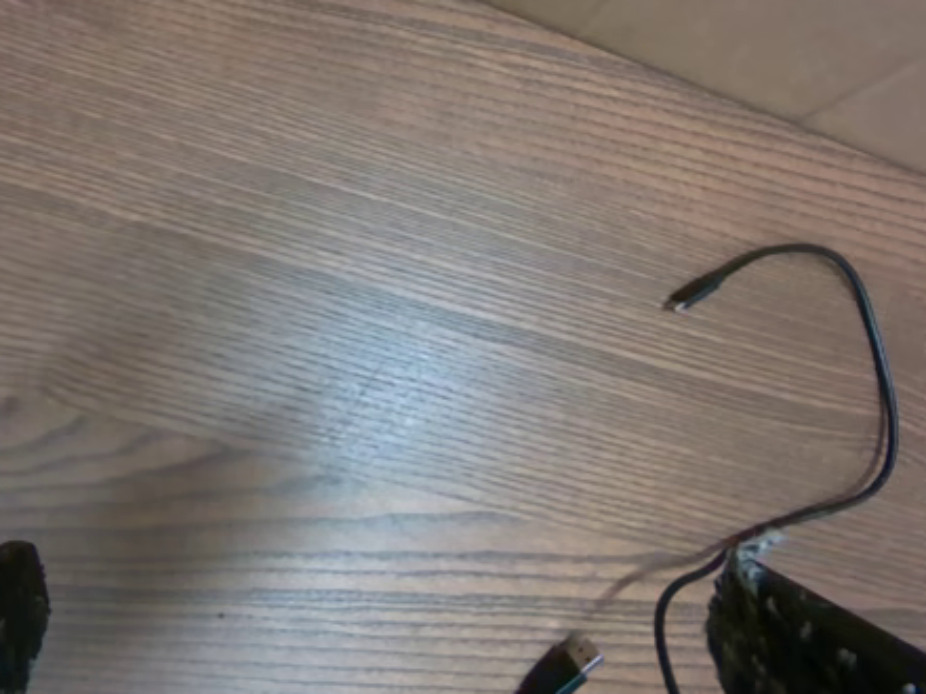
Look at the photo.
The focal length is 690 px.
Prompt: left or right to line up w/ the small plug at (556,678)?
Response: Right

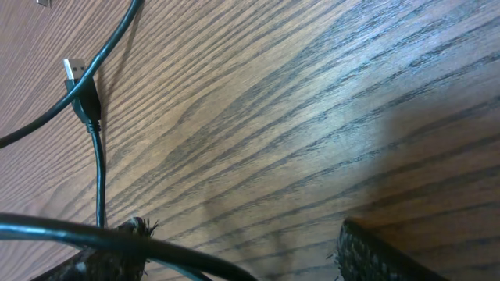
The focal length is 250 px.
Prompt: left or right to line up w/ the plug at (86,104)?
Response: Left

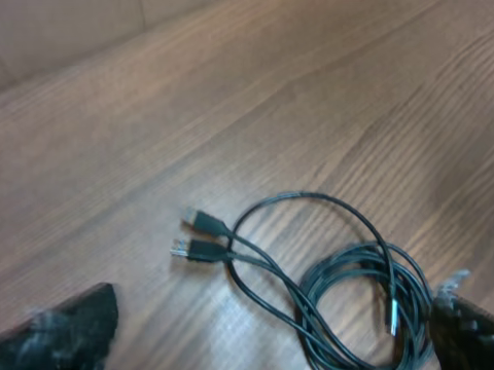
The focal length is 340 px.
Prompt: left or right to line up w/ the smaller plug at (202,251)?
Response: Left

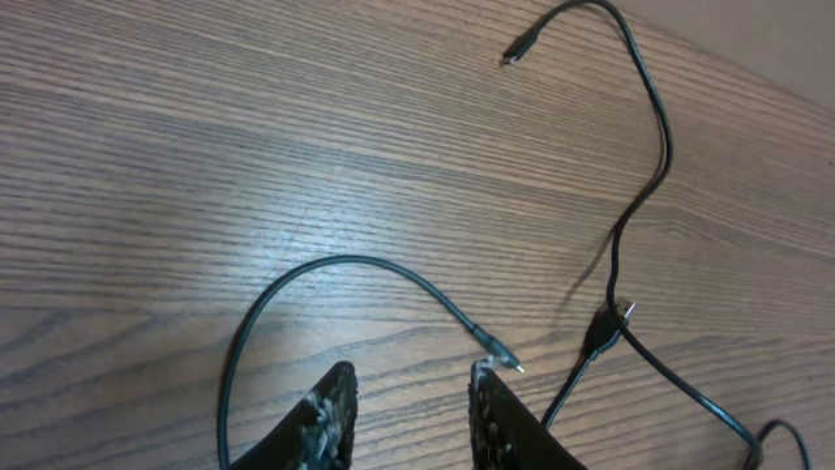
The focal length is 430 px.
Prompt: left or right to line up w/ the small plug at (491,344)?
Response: Right

